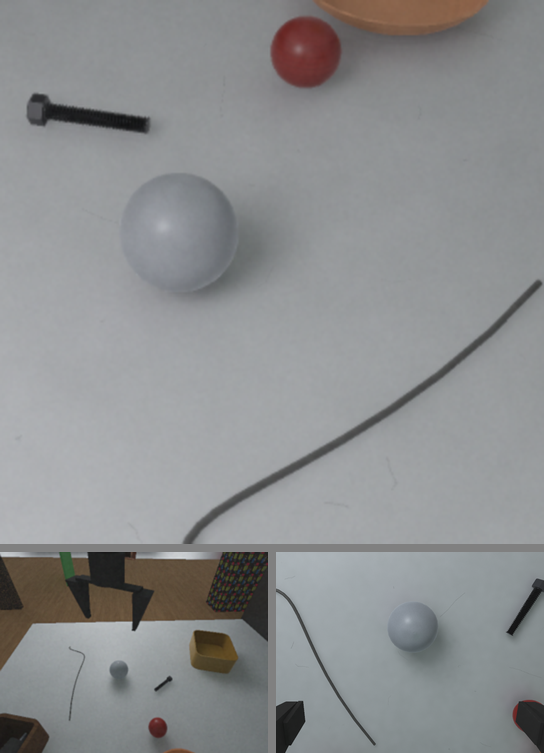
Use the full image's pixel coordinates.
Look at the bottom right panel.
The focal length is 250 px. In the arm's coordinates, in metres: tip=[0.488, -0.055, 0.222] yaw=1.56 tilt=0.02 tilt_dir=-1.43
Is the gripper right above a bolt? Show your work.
Bolt: pixel (528, 604)
Where the gripper would land: (404, 642)
Error right in the image ≈ 0.145 m
Error up in the image ≈ 0.038 m
Image right, in the arm's axes = (cos(yaw), sin(yaw)) = (cos(1.56), sin(1.56)) = (0.011, 1.000)
Image up, in the arm's axes = (-sin(yaw), cos(yaw)) = (-1.000, 0.011)
Move = error right × image right + error up × image up = 0.145 × (0.011, 1.000) + 0.038 × (-1.000, 0.011) = (-0.036, 0.145) m
Goal = tip + move = (0.488, -0.055) + (-0.036, 0.145) = (0.452, 0.090) m
Distance to move = √((-0.036)² + 0.145²) = 0.149 m
Lined up (within 0.02 m)? 0.149 ≥ 0.02, so no
